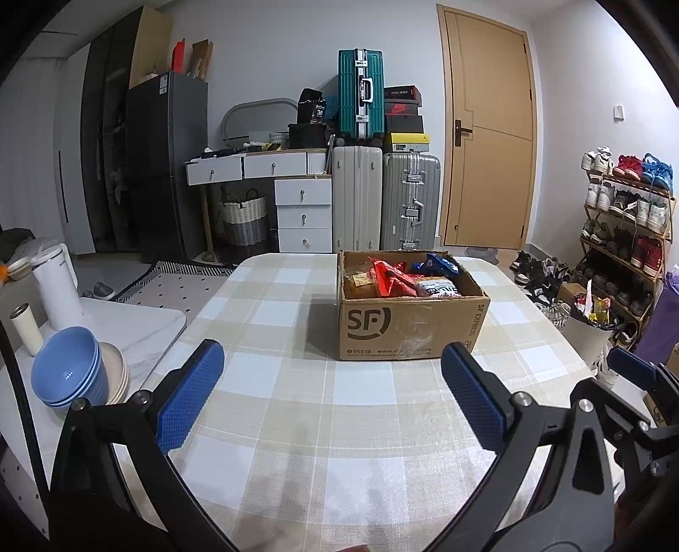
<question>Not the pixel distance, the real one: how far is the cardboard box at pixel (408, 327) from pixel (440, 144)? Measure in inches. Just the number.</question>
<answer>91.6</answer>
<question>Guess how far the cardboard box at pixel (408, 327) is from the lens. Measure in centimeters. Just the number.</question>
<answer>40.4</answer>
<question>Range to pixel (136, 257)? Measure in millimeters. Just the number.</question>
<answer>2323</answer>
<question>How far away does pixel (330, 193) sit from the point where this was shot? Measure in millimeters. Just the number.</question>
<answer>1855</answer>
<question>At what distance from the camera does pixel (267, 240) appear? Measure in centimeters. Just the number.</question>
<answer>216.1</answer>
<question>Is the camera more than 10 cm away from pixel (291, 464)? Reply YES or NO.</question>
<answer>YES</answer>
